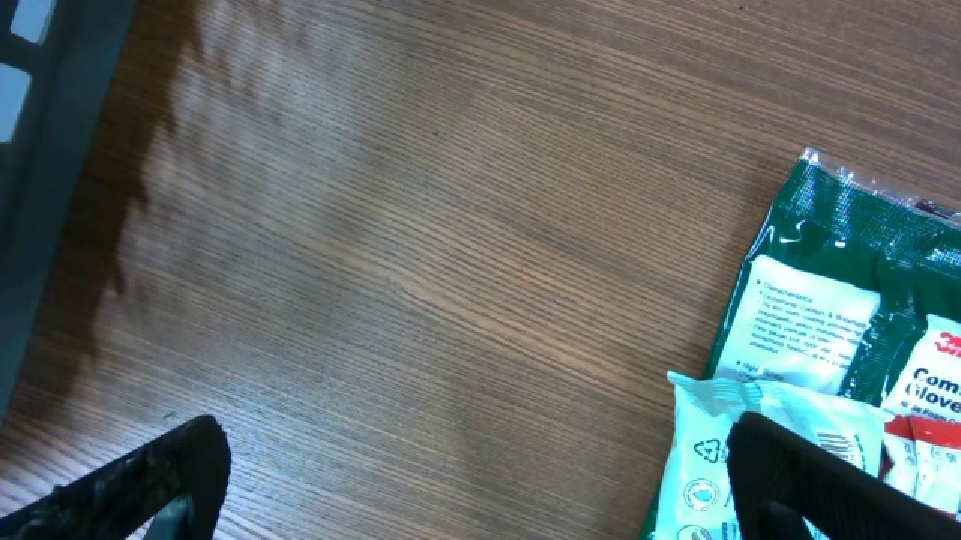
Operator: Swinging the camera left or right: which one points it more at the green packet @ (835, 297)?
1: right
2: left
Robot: 1: right
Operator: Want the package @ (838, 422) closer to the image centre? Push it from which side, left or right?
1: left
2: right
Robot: 2: right
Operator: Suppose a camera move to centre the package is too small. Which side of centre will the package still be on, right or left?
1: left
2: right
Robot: 2: right
